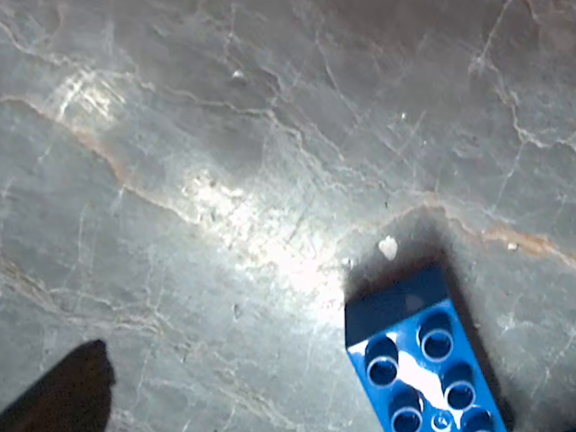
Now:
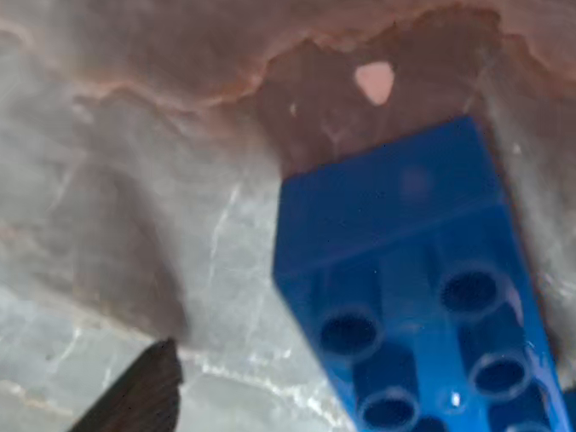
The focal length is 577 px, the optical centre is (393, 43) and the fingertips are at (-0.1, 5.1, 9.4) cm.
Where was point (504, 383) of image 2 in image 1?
[464, 401]
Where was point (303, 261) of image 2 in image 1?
[360, 338]
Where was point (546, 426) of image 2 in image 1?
[492, 431]
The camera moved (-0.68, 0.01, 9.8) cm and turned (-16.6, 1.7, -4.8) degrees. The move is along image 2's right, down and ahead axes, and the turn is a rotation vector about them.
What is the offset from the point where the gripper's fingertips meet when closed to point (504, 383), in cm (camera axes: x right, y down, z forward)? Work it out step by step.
Same point in image 1: (464, 401)
Lens distortion: small, but non-square pixels can throw off triangulation
Depth: about 8.0 cm
Right of the camera: about 1.5 cm
Down from the camera: about 4.4 cm
From the fingertips = (right, down, depth) - fingertips = (1.5, 4.4, 8.0) - (-0.1, 5.1, 9.4) = (1.6, -0.7, -1.4) cm
If I closed now, would that point be between the fingertips? maybe
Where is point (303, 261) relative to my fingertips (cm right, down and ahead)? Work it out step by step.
Same point in image 1: (360, 338)
Lens distortion: small, but non-square pixels can throw off triangulation
Depth: about 7.4 cm
Right of the camera: about -1.2 cm
Down from the camera: about 2.6 cm
From the fingertips = (right, down, depth) - fingertips = (-1.2, 2.6, 7.4) - (-0.1, 5.1, 9.4) = (-1.1, -2.5, -2.0) cm
If I closed now, would that point be between the fingertips? no
